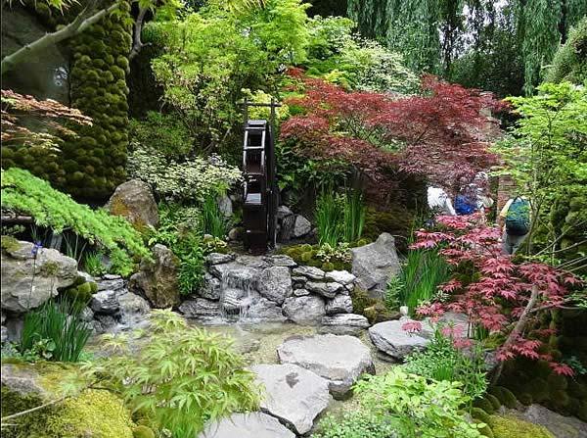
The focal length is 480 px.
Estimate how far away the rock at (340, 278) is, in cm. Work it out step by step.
Endpoints: (326, 272), (353, 282)
True size ~ 34.5 cm
Size in the image = sqrt((353 - 326)**2 + (282 - 272)**2) = 29 px
Distance = focal length * true size / size in the image = 480 * 34.5 / 29 = 571.0 cm
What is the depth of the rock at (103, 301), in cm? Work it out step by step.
Endpoints: (90, 303), (119, 303)
True size ~ 29.2 cm
Size in the image = 119 - 90 = 29 px
Distance = focal length * true size / size in the image = 480 * 29.2 / 29 = 483.3 cm
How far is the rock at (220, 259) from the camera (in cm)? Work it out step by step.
Endpoints: (205, 259), (235, 256)
True size ~ 37.0 cm
Size in the image = sqrt((235 - 205)**2 + (259 - 256)**2) = 30 px
Distance = focal length * true size / size in the image = 480 * 37.0 / 30 = 592.0 cm
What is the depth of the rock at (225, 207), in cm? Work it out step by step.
Endpoints: (223, 194), (226, 217)
True size ~ 34.7 cm
Size in the image = sqrt((226 - 223)**2 + (217 - 194)**2) = 23 px
Distance = focal length * true size / size in the image = 480 * 34.7 / 23 = 724.2 cm
